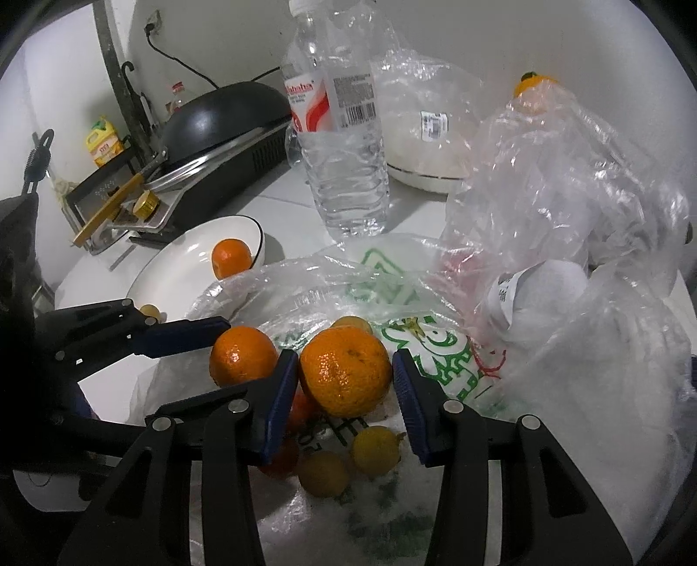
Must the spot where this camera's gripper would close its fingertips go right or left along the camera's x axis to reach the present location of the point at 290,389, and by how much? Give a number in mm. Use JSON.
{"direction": "left", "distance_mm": 23}

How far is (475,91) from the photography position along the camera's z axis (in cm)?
19.4

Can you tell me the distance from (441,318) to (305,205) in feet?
0.746

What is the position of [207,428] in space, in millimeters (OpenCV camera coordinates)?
(-41, 43, 64)

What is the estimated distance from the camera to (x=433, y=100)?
221 millimetres

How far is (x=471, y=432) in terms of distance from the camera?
0.206ft

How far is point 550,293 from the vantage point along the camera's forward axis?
0.106m

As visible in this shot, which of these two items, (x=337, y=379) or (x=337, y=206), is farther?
(x=337, y=206)

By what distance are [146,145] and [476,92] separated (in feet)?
3.808

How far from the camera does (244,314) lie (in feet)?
0.556

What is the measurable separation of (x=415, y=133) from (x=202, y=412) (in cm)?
29.2

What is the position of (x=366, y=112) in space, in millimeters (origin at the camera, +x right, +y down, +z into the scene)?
(15, -126, 167)

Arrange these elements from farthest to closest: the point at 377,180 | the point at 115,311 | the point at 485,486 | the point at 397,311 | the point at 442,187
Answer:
the point at 442,187 → the point at 377,180 → the point at 397,311 → the point at 115,311 → the point at 485,486

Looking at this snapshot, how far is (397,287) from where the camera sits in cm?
18.0

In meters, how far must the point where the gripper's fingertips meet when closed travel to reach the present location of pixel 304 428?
0.054

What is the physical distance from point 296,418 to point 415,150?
0.260 m

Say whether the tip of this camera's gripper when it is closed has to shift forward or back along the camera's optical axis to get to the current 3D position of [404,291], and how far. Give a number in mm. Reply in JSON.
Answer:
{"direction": "forward", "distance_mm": 49}

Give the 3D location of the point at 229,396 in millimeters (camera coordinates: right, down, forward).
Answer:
(-50, 49, 102)

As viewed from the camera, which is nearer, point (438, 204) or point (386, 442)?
point (386, 442)

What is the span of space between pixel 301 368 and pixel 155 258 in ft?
0.888

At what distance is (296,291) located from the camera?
0.183 meters

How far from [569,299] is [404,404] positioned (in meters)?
0.099

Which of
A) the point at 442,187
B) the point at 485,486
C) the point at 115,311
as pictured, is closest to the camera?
the point at 485,486

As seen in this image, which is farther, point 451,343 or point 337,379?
point 451,343

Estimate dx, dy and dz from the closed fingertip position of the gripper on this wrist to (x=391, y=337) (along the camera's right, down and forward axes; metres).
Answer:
(0.029, -0.002, 0.041)

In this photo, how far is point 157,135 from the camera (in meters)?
0.737

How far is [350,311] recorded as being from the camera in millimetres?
184
